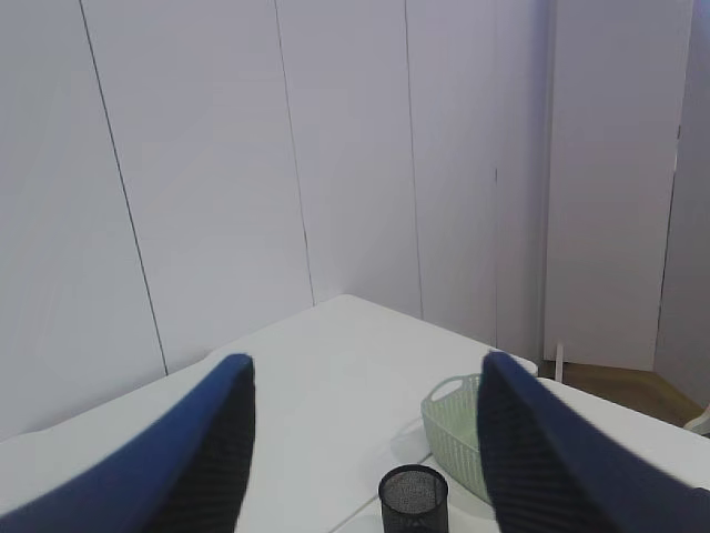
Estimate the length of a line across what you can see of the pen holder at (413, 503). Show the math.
True span ≈ 8.2 cm
Edges: (379, 498), (447, 498)
Span in the image = 447 - 379 = 68 px
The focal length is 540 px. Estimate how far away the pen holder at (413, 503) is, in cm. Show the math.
Depth = focal length · true span / span in the image = 540 · 8.2 / 68 = 65.1 cm
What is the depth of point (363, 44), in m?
1.346
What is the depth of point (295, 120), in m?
1.268
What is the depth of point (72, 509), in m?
0.066
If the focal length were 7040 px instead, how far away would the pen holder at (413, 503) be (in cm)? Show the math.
Depth = focal length · true span / span in the image = 7040 · 8.2 / 68 = 848.9 cm
